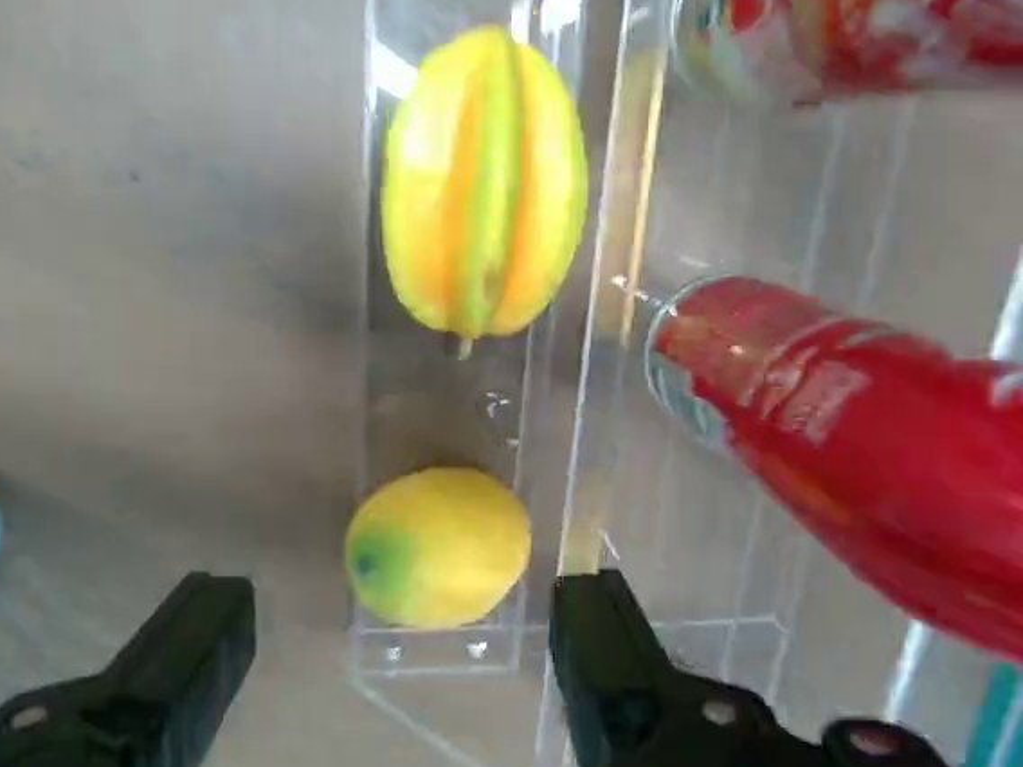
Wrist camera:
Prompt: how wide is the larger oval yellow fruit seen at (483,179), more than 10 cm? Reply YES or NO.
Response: NO

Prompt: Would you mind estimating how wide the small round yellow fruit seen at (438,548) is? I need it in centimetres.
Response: Roughly 7.2 cm

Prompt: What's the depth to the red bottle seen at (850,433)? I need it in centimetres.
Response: Roughly 13.6 cm

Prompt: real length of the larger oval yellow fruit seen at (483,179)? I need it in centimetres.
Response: Roughly 10.2 cm

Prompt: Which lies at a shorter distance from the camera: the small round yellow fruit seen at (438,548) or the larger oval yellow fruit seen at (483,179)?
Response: The larger oval yellow fruit

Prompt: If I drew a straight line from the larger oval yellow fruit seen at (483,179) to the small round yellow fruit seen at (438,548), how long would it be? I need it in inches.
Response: Roughly 5.1 in

